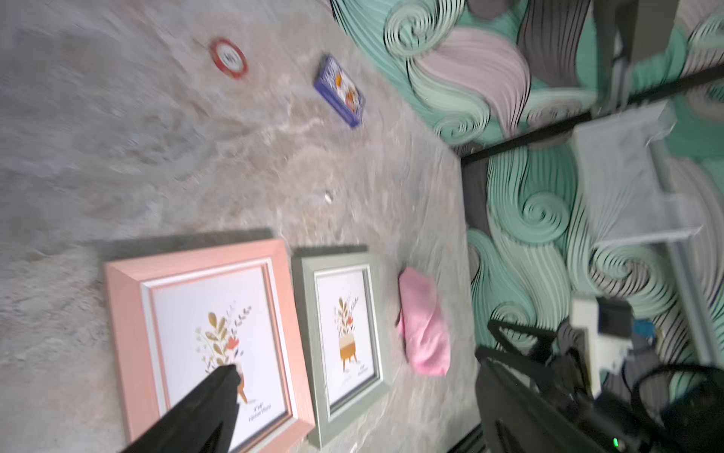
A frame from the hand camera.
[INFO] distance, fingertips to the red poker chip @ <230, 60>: 32.7 cm
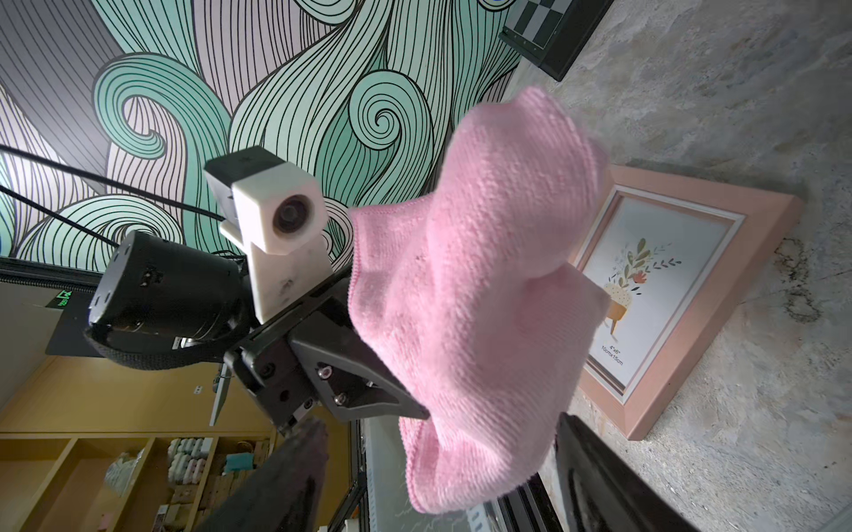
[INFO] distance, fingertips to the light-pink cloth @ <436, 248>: 5.5 cm
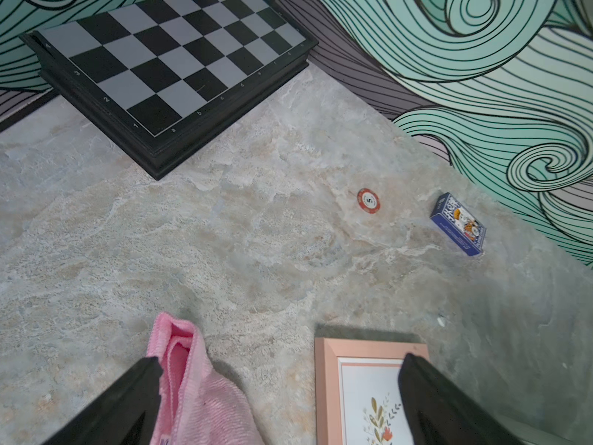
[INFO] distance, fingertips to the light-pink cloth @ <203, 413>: 16.4 cm
